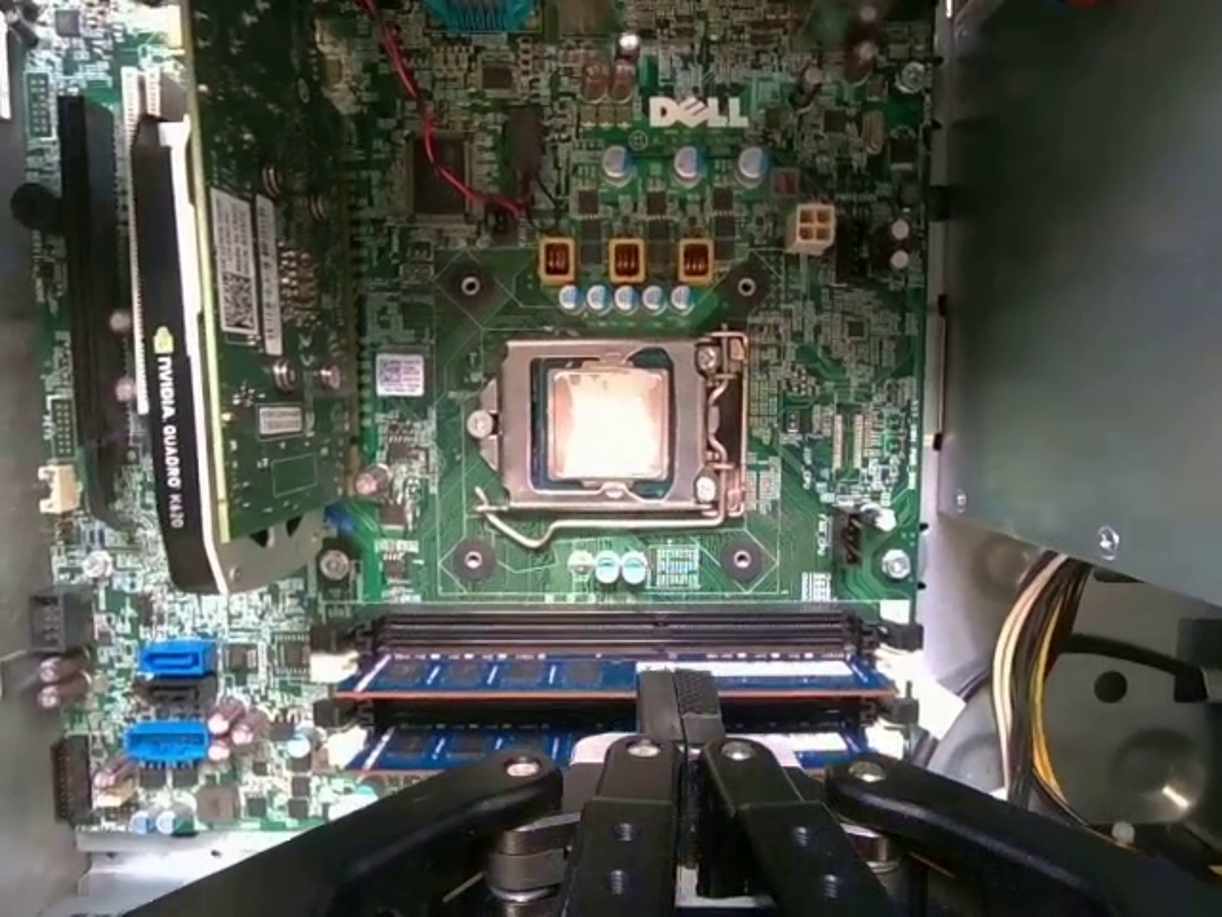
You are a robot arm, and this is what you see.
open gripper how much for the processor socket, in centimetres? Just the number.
5.1

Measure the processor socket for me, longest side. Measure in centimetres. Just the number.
7.3

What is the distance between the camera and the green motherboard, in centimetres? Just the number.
20.9

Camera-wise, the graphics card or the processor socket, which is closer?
graphics card

